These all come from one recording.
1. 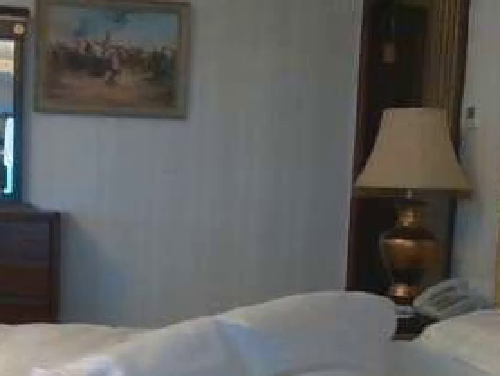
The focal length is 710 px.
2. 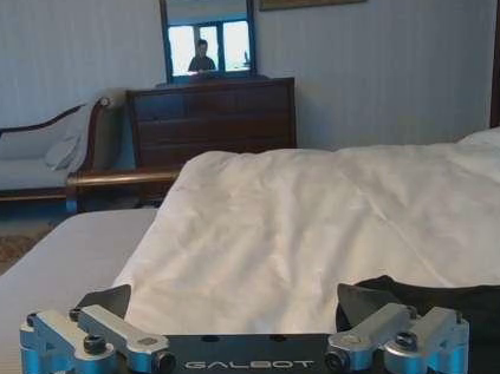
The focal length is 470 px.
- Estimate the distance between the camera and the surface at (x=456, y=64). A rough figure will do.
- 12 feet
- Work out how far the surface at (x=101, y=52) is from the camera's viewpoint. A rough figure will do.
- 12 feet
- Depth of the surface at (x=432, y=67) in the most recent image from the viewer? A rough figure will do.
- 12 feet
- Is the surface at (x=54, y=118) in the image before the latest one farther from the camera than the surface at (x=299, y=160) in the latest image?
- Yes
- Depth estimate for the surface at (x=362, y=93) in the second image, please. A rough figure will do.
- 12 feet
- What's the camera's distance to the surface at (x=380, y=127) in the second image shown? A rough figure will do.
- 12 feet
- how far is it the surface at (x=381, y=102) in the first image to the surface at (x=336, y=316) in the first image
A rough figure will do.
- 10 feet
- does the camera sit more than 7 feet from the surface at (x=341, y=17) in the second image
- Yes
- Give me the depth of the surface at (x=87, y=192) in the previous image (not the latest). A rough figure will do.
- 12 feet
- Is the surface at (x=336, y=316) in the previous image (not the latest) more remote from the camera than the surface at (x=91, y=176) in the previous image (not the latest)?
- No
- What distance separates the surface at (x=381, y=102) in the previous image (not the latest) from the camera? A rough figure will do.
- 13 feet
